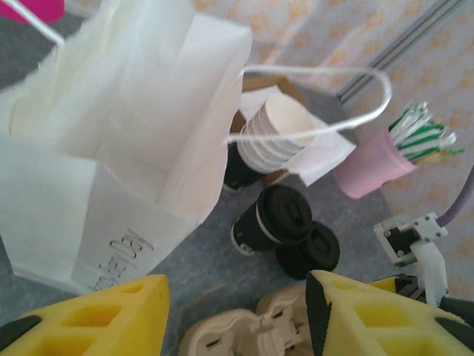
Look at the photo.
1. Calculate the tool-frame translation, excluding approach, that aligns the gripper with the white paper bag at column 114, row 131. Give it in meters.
You'd move 0.176 meters to the left and 0.048 meters down.
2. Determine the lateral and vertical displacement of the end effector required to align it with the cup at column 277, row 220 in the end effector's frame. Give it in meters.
To line the gripper up with the cup at column 277, row 220 in its own frame, it should move 0.052 meters to the right and 0.142 meters down.
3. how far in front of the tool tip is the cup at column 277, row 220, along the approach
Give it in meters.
0.249 meters forward.
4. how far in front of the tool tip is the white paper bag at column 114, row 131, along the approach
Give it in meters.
0.330 meters or so.
